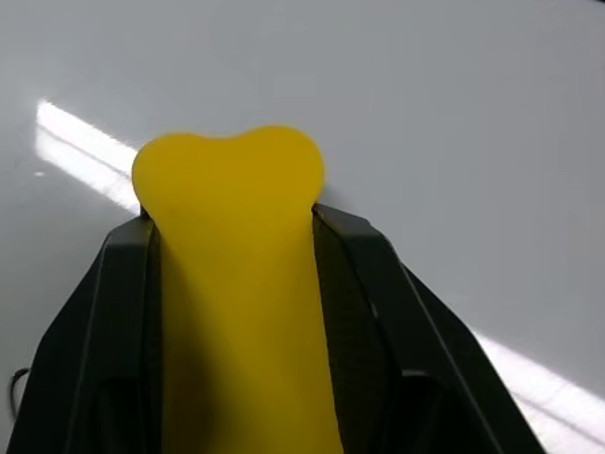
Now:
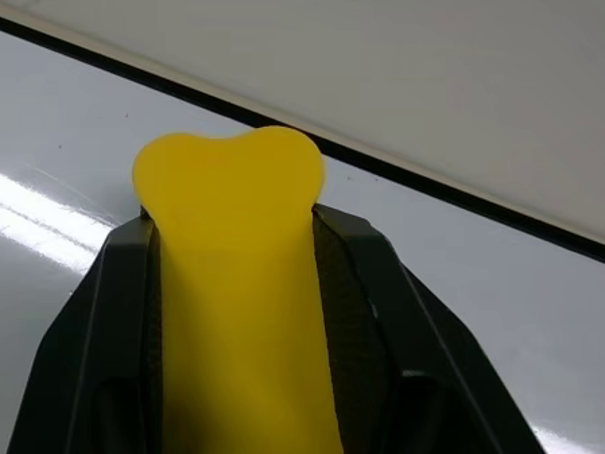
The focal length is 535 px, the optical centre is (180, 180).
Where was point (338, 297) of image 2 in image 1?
on the gripper
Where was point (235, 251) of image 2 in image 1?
moved
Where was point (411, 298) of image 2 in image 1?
on the gripper
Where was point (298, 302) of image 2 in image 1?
moved
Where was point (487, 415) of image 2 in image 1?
on the gripper
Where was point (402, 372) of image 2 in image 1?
on the gripper
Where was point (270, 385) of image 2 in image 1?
moved
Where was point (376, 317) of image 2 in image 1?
on the gripper
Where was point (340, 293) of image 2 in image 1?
on the gripper
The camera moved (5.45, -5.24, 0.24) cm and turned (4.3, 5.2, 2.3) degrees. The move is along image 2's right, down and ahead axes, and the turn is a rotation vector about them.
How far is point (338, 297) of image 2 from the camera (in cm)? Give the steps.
Same point in image 1: it moves with the camera, so can't triangulate
Estimated depth: about 8.0 cm
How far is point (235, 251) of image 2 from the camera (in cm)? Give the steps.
Same point in image 1: it moved, so can't triangulate
Estimated depth: about 9.5 cm
